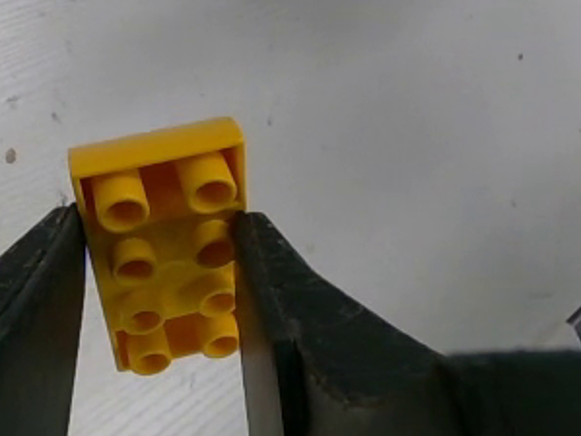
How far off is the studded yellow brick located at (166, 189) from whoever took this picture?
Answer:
14.4cm
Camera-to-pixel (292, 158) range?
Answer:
36.0cm
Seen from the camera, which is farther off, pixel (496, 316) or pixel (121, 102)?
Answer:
pixel (496, 316)
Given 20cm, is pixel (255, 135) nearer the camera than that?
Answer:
nope
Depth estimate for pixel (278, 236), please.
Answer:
12.7cm
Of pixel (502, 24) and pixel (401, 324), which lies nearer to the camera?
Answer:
pixel (401, 324)
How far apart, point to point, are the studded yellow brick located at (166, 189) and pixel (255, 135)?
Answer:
20.7cm
